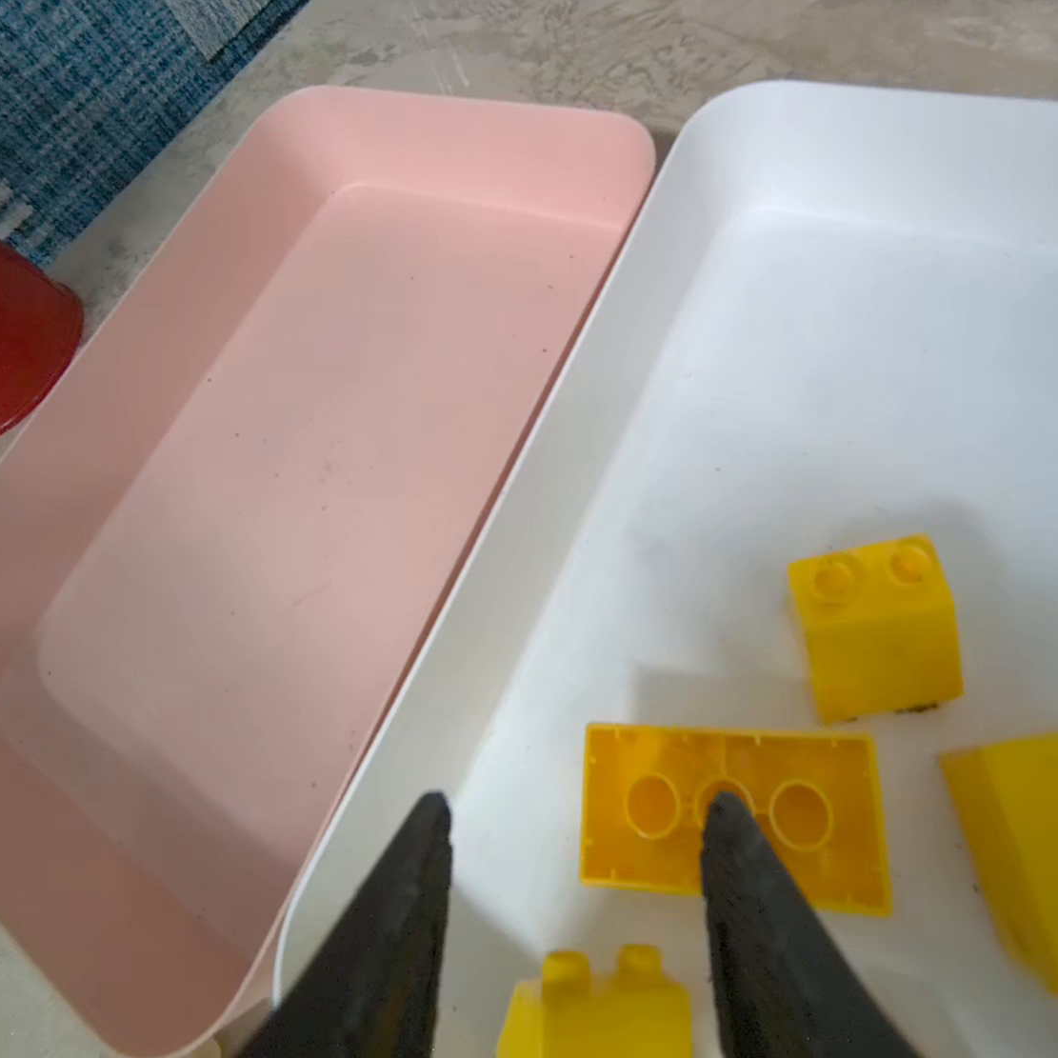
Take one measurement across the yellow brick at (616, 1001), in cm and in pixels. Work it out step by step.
Actual size: about 3.7 cm
Edge pixels: (510, 1001), (690, 1001)
Apparent size = 690 - 510 = 180 px
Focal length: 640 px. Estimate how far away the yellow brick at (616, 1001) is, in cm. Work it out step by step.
Depth = focal length * actual size / apparent size = 640 * 3.7 / 180 = 13.2 cm
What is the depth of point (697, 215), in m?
0.217
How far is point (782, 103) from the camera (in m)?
0.203
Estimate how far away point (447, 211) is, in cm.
27.8
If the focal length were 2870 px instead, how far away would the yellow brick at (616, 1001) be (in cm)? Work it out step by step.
Depth = focal length * actual size / apparent size = 2870 * 3.7 / 180 = 59.0 cm
